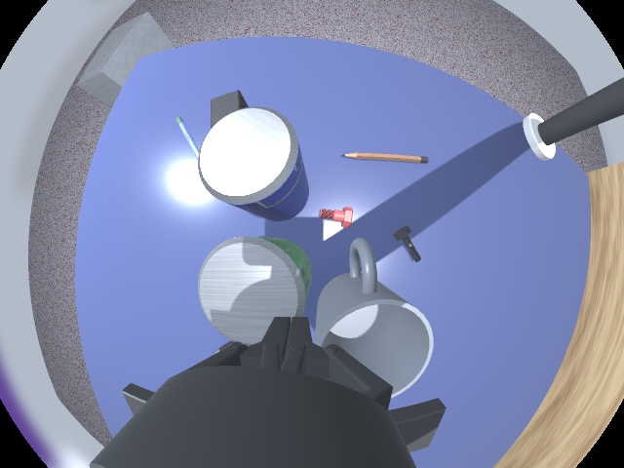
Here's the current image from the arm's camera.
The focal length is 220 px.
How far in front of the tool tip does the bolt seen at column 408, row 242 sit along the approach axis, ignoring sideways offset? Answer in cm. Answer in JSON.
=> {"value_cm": 9.1}
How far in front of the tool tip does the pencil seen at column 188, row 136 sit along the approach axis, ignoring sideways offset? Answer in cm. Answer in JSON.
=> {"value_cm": 12.0}
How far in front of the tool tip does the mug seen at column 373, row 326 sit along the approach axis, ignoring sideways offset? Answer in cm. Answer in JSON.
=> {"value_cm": 9.9}
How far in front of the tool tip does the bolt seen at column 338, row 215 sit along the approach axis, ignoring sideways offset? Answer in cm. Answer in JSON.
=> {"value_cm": 9.5}
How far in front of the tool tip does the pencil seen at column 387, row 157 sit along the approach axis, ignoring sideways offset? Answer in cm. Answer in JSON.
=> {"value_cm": 10.2}
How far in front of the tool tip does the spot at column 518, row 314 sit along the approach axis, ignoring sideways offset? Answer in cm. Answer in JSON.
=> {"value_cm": 8.5}
